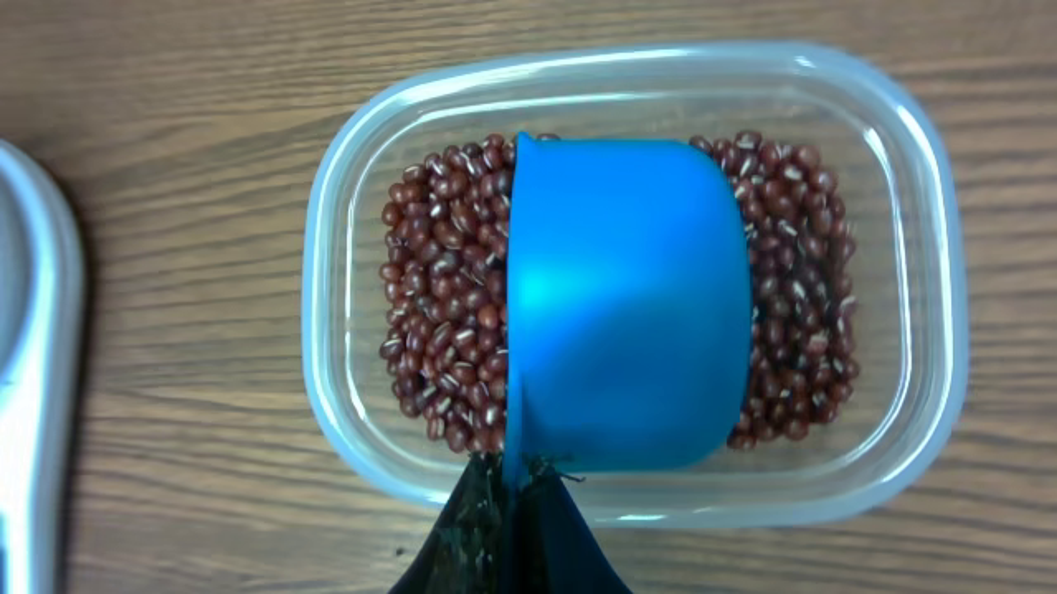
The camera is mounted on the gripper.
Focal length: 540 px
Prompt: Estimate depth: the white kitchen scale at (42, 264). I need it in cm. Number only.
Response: 21.7

